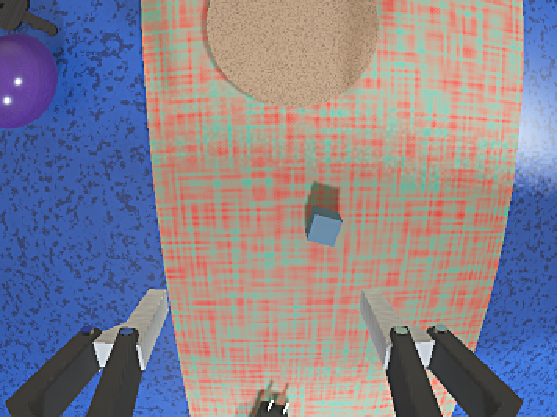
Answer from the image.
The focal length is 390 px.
Depth-wise, the block @ x=323, y=225 exceeds the ball @ x=11, y=80 by 6 cm.
The point at x=296, y=117 lies at roughly 22 cm from the camera.
Seen from the camera, of the point at x=33, y=216 and the key @ x=19, y=13 the further one is the point at x=33, y=216.
In camera coordinates, the coaster @ x=293, y=25 has a depth of 20 cm.
The 3D distance between the block @ x=323, y=225 and the ball @ x=11, y=80 comes to 19 cm.
